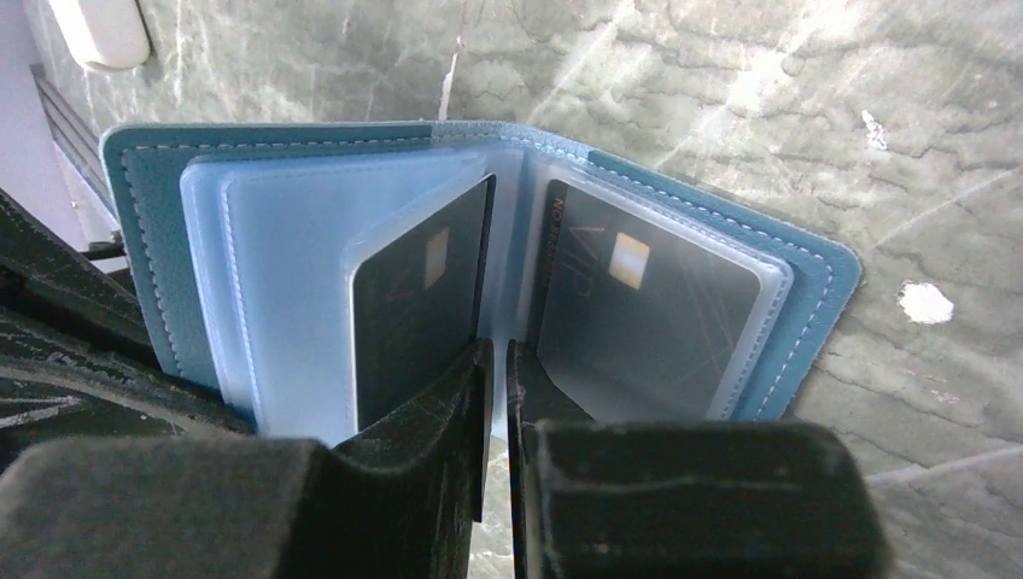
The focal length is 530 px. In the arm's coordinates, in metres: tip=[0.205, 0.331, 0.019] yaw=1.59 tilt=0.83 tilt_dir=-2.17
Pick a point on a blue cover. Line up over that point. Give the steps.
Blue cover: pixel (151, 153)
Where the gripper would land: (524, 339)
Error right in the picture ~ -0.016 m
Error up in the picture ~ 0.063 m
Picture right, in the arm's axes = (cos(yaw), sin(yaw)) = (cos(1.59), sin(1.59)) = (-0.019, 1.000)
Picture up, in the arm's axes = (-sin(yaw), cos(yaw)) = (-1.000, -0.019)
Move = error right * picture right + error up * picture up = -0.016 * (-0.019, 1.000) + 0.063 * (-1.000, -0.019) = (-0.063, -0.017) m
Target = tip + move = (0.205, 0.331) + (-0.063, -0.017) = (0.142, 0.314) m
Distance to move = sqrt((-0.063)**2 + (-0.017)**2) = 0.065 m
Lined up to begin with (within 0.02 m)? 0.065 >= 0.02, so no
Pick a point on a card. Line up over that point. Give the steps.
Card: pixel (652, 294)
Where the gripper would land: (524, 339)
Error right in the picture ~ 0.044 m
Error up in the picture ~ 0.030 m
Picture right, in the arm's axes = (cos(yaw), sin(yaw)) = (cos(1.59), sin(1.59)) = (-0.019, 1.000)
Picture up, in the arm's axes = (-sin(yaw), cos(yaw)) = (-1.000, -0.019)
Move = error right * picture right + error up * picture up = 0.044 * (-0.019, 1.000) + 0.030 * (-1.000, -0.019) = (-0.031, 0.043) m
Target = tip + move = (0.205, 0.331) + (-0.031, 0.043) = (0.174, 0.374) m
Distance to move = sqrt((-0.031)**2 + 0.043**2) = 0.053 m
Lined up to begin with (within 0.02 m)? 0.053 >= 0.02, so no
